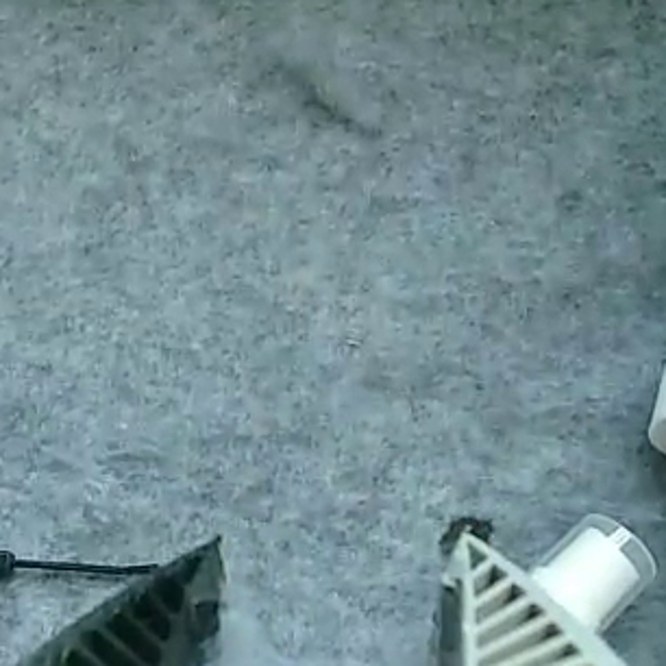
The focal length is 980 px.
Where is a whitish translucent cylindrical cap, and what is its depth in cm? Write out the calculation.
Location: (601, 566)
Opposite edges: (562, 538), (630, 602)
Apparent size = sqrt((630 - 562)^2 + (602 - 538)^2) = 93 px
Real size ≈ 1.8 cm
Distance from the camera = focal length * real size / apparent size = 980 * 1.8 / 93 = 19.0 cm
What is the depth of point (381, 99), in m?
0.249
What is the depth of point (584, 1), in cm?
25.4
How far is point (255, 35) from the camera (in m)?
0.260
